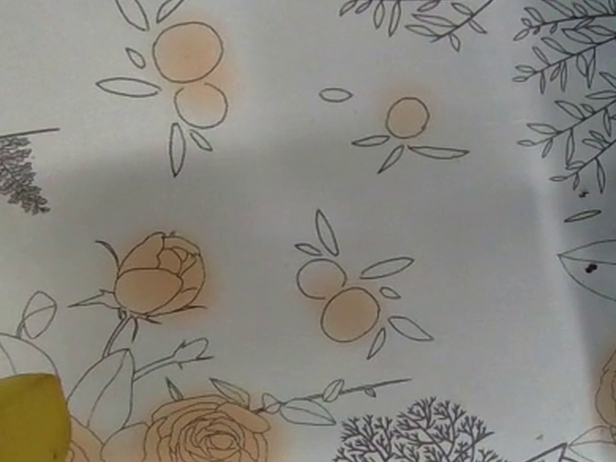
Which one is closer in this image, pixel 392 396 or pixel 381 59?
pixel 381 59

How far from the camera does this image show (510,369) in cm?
13.4

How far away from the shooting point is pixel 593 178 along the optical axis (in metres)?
0.12

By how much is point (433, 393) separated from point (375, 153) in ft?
0.18

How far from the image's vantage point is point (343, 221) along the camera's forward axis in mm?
123

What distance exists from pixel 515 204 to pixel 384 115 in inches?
1.29

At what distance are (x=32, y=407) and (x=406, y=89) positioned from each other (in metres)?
0.08

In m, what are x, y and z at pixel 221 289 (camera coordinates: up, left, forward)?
(-0.012, 0.017, 0.128)

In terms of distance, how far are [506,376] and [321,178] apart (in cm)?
6.0

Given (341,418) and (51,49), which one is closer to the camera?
(51,49)

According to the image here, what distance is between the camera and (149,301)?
0.420ft

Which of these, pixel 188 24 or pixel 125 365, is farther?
pixel 125 365

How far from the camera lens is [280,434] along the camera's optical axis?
0.451ft

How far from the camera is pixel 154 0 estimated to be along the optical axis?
0.11 metres

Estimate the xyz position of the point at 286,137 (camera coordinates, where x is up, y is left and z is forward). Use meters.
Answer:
(0.018, 0.004, 0.118)

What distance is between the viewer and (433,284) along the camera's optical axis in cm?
12.8

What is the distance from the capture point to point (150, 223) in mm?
123

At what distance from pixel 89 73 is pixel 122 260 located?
3.7 cm

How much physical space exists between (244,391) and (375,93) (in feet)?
0.22

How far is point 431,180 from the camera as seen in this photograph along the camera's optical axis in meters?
0.12

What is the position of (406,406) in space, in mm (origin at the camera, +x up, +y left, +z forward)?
(-38, -22, 136)
